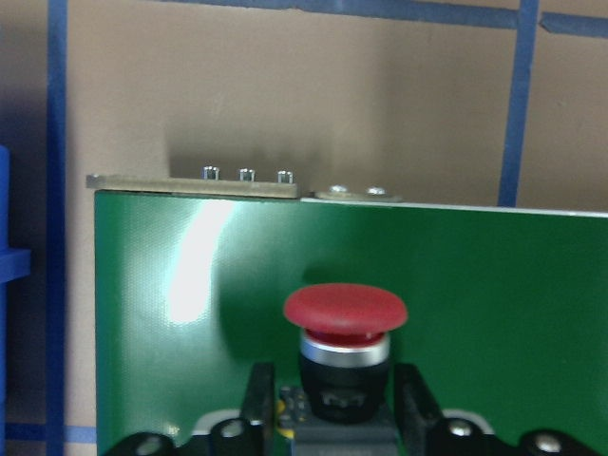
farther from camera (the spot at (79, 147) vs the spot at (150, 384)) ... the spot at (79, 147)
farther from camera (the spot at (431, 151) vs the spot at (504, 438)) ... the spot at (431, 151)
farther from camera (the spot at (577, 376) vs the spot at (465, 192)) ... the spot at (465, 192)
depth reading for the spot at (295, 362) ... 17.1 centimetres
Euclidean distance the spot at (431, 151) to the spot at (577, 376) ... 12.3 centimetres
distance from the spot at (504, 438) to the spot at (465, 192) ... 12.0 centimetres
